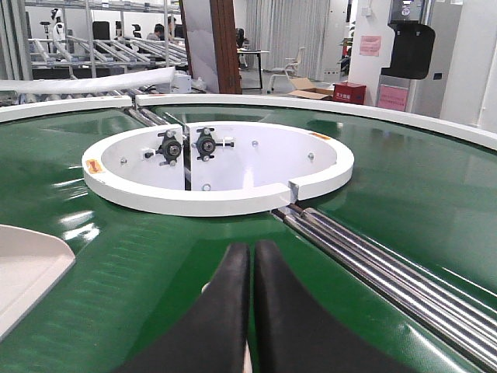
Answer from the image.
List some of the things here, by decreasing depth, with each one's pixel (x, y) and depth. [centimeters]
1. white curved panel: [22, 111]; 129.9 cm
2. black valve fitting: [205, 144]; 117.6 cm
3. white ring-shaped frame: [102, 178]; 73.5 cm
4. metal rail: [472, 332]; 44.0 cm

